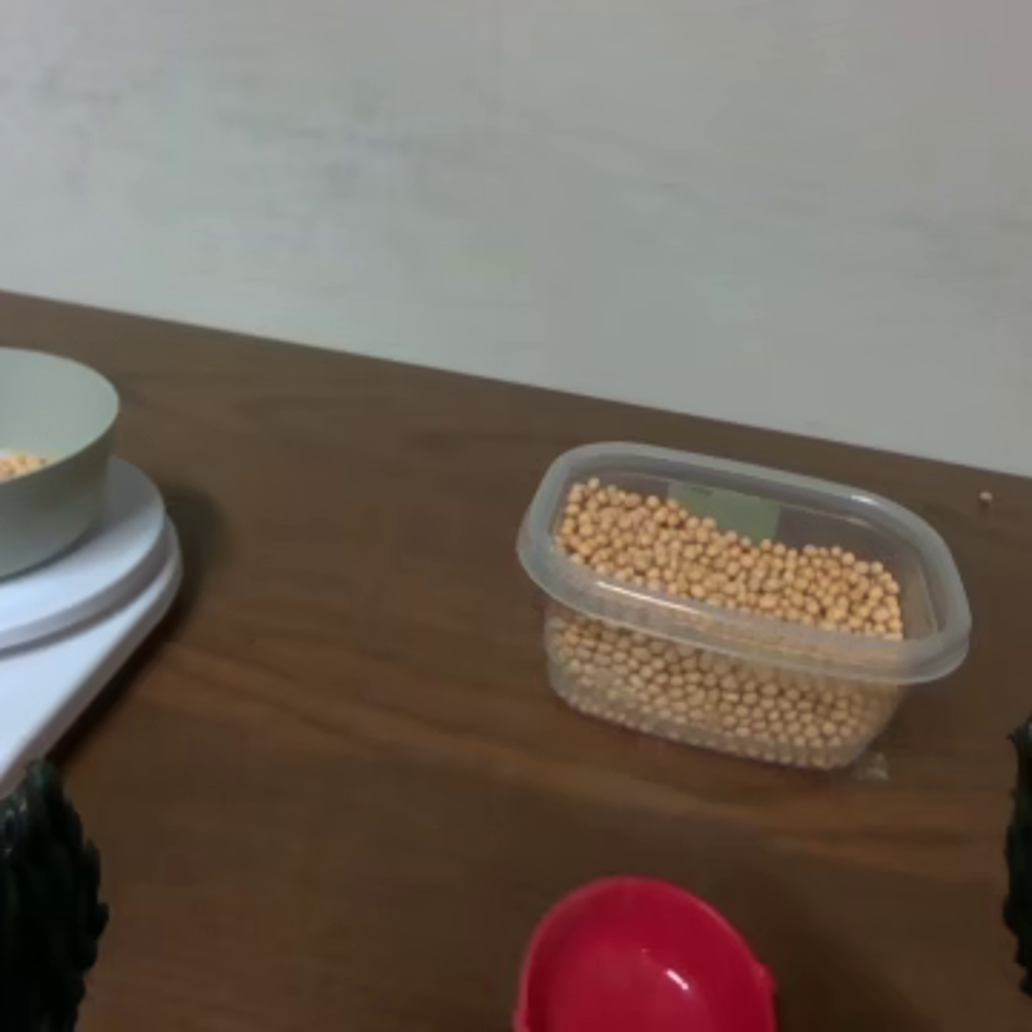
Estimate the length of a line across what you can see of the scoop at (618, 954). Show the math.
Real span ~ 5.7 cm
Endpoints: (528, 954), (749, 954)
Span in pixels = 749 - 528 = 221 px
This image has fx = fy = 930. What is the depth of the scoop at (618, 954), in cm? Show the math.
Distance = focal length * real span / span in pixels = 930 * 5.7 / 221 = 24.0 cm
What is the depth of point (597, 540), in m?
0.360
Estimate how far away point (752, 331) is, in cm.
58.5
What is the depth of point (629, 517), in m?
0.379
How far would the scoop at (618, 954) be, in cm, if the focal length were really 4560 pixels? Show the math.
Distance = focal length * real span / span in pixels = 4560 * 5.7 / 221 = 117.6 cm
